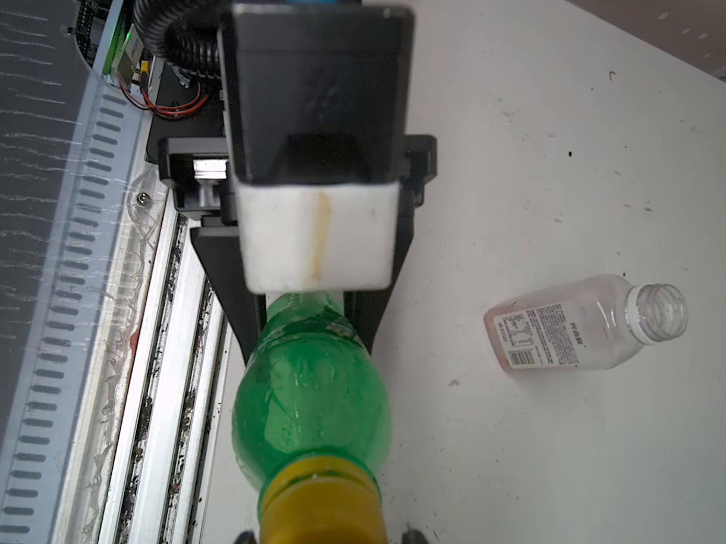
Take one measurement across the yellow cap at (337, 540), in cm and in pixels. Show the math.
Physical span ≈ 2.7 cm
Edge pixels: (260, 540), (387, 540)
Apparent span = 387 − 260 = 127 px
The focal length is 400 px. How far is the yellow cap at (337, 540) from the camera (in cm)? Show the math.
Distance from the camera = focal length × physical span / apparent span = 400 × 2.7 / 127 = 8.5 cm
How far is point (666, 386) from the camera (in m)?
0.48
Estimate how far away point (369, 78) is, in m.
0.06
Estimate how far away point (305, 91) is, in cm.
6.3
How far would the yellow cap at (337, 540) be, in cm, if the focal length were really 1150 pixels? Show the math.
Distance from the camera = focal length × physical span / apparent span = 1150 × 2.7 / 127 = 24.4 cm
